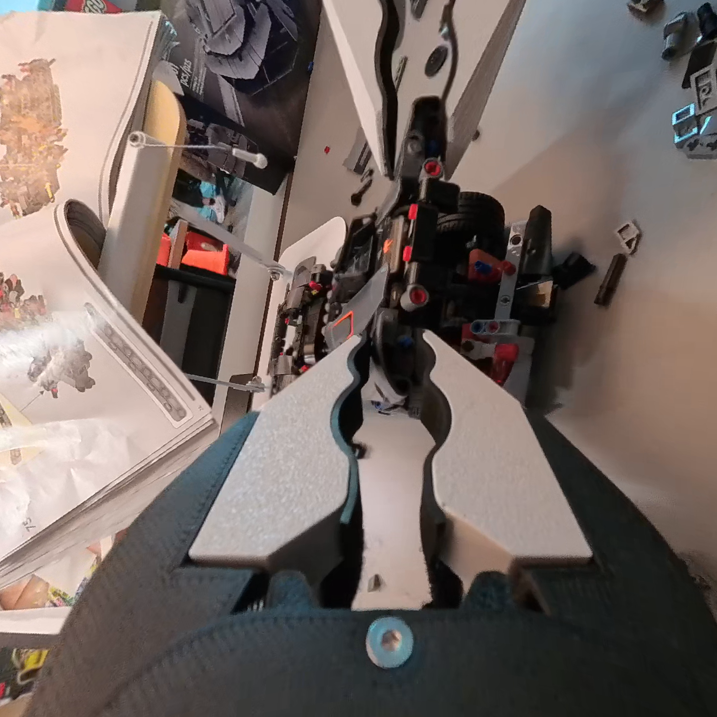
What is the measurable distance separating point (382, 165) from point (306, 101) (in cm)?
50.4

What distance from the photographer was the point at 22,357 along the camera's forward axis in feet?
0.88

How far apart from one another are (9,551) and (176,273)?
1.17 meters

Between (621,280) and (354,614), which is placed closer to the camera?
(354,614)

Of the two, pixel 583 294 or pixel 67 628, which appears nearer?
pixel 67 628

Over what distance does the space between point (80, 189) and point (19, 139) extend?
0.08 meters

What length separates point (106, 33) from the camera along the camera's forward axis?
0.36 meters

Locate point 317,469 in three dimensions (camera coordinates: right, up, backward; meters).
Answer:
(-0.008, -0.023, -0.079)

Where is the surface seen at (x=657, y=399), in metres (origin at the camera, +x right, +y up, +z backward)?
(0.122, -0.017, -0.144)

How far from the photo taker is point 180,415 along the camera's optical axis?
0.26 meters

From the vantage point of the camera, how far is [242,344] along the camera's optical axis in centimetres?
58.9

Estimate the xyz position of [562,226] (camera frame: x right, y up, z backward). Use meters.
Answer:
(0.109, 0.069, -0.196)

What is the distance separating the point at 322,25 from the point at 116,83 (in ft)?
1.26

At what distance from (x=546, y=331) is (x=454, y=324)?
0.05 m

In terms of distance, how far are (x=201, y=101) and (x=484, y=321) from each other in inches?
19.21

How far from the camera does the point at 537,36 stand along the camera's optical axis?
0.785 feet

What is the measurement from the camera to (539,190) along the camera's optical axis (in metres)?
0.21

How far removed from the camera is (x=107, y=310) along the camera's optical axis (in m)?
0.25

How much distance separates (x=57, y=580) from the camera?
291 millimetres

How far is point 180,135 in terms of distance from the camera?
1.127 feet
